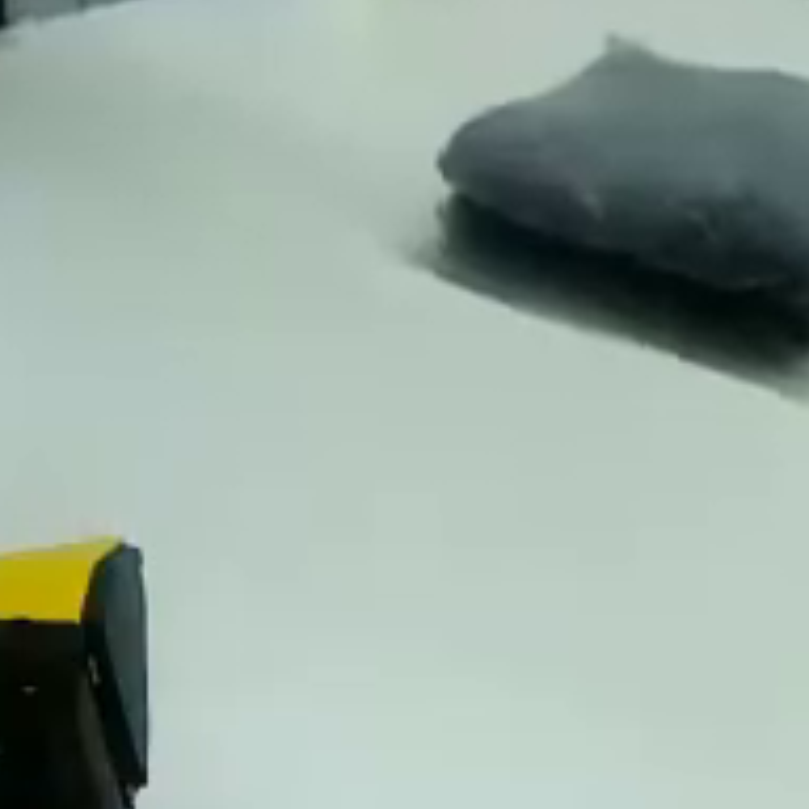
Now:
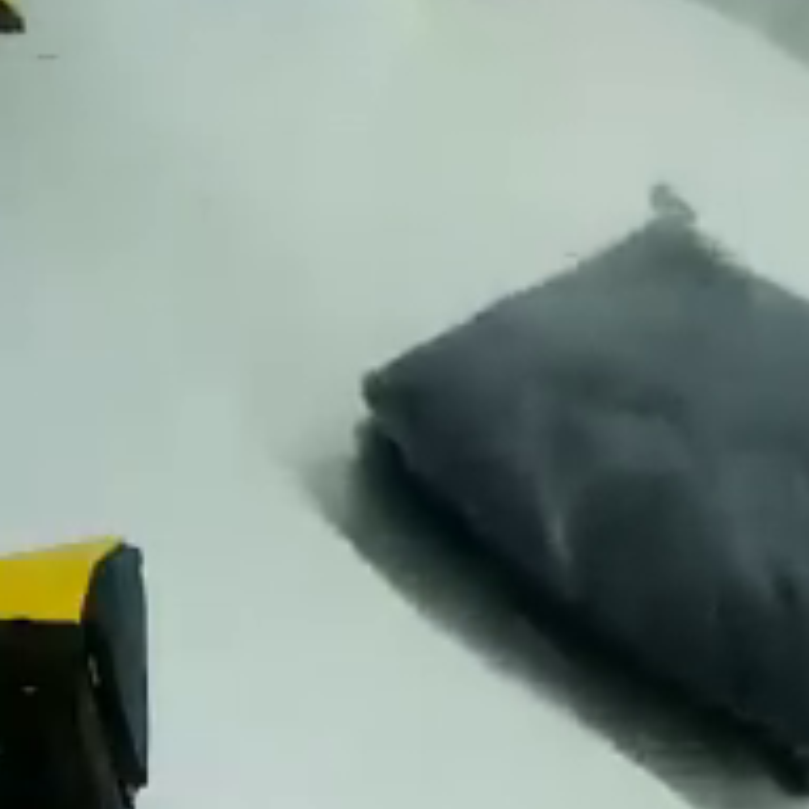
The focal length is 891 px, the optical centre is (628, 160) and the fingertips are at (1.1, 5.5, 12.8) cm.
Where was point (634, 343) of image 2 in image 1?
[615, 108]
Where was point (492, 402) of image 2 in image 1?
[523, 143]
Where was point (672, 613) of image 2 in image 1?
[679, 238]
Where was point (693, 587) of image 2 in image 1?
[689, 210]
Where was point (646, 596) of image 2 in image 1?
[658, 230]
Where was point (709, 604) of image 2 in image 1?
[704, 217]
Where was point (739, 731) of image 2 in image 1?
[746, 298]
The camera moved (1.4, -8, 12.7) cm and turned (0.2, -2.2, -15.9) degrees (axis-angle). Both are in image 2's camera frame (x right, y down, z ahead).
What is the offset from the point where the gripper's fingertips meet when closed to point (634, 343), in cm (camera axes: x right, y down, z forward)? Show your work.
Match in image 1: (615, 108)
Lens distortion: small
Corrected for the turn = (615, 108) rotated by (-0.2, 2.2, 15.9) degrees = (663, 114)
Disparity in y = 114 − 343 = -229 px
Pixels from centre = 114 − 160 = -46 px
Depth = (focal length × move down − pixels from centre × move ahead) ÷ disparity = (891 × (-8) − (-46) × 12.7) ÷ (-229) = (-7128 − (-584.2)) ÷ (-229) = -6543.8 ÷ (-229) = 28.6 cm
Right of the camera = (x − centre x) × depth ÷ focal length = (634 − 628) × 28.6 ÷ 891 = 0.2 cm
Down from the camera = (y − centre y) × depth ÷ focal length = (343 − 160) × 28.6 ÷ 891 = 5.9 cm
Offset = (right, down, depth) − fingertips = (0.2, 5.9, 28.6) − (1.1, 5.5, 12.8) = (-0.9, 0.4, 15.8) cm
If I closed now, would that point be between the fingertips? no
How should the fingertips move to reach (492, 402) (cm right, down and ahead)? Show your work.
Match in image 1: (523, 143)
Lens distortion: small
Corrected for the turn = (523, 143) rotated by (-0.2, 2.2, 15.9) degrees = (565, 123)
Disparity in y = 123 − 402 = -279 px
Pixels from centre = 123 − 160 = -37 px
Depth = (focal length × move down − pixels from centre × move ahead) ÷ disparity = (891 × (-8) − (-37) × 12.7) ÷ (-279) = (-7128 − (-469.9)) ÷ (-279) = -6658.1 ÷ (-279) = 23.9 cm
Right of the camera ≈ -3.8 cm
Down from the camera ≈ 6.7 cm
Offset = (right, down, depth) − fingertips = (-3.8, 6.7, 23.9) − (1.1, 5.5, 12.8) = (-4.9, 1.2, 11.1) cm
If I closed now, would that point be between the fingertips? no
